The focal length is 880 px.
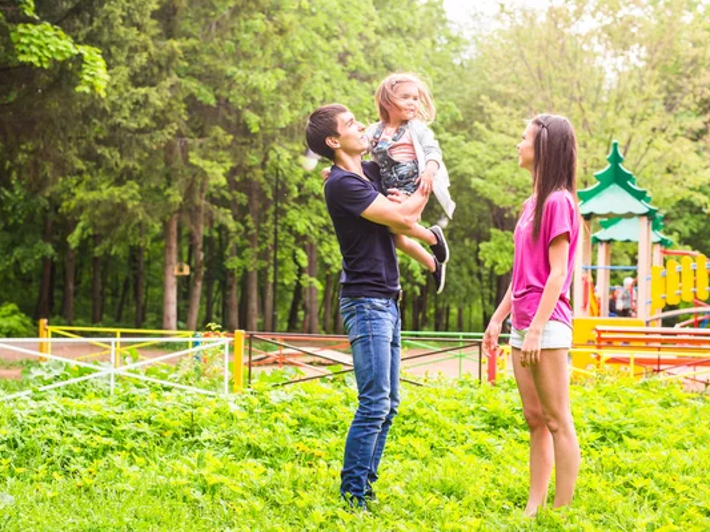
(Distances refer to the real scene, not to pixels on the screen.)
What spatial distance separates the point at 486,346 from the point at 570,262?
75cm

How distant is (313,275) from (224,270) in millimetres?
8445

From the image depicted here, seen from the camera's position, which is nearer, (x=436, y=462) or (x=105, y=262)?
(x=436, y=462)

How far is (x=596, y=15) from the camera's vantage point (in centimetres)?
2310

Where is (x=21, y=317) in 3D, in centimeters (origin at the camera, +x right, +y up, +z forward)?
(-927, -143, 2433)

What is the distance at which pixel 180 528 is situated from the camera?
4.19 m

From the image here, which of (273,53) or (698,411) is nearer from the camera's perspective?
(698,411)

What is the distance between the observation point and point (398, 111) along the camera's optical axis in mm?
4361

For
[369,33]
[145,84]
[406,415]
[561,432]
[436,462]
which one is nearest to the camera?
[561,432]

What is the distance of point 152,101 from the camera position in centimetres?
1853

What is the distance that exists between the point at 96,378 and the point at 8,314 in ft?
55.8

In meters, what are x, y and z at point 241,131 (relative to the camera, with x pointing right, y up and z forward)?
(-2.99, 3.57, 23.12)

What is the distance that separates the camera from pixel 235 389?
31.2 feet

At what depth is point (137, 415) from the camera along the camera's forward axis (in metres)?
6.93

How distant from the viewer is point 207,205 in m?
22.3

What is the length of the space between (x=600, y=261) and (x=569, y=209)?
1590cm

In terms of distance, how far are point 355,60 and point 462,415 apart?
1910cm

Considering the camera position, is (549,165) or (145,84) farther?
(145,84)

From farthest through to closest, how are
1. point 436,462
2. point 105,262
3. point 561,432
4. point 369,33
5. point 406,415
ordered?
point 105,262
point 369,33
point 406,415
point 436,462
point 561,432

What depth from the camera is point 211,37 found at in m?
21.7

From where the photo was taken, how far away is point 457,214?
110ft

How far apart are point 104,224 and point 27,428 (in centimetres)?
1501

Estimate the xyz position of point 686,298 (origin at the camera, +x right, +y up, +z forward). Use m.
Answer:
(6.23, -0.61, 16.52)
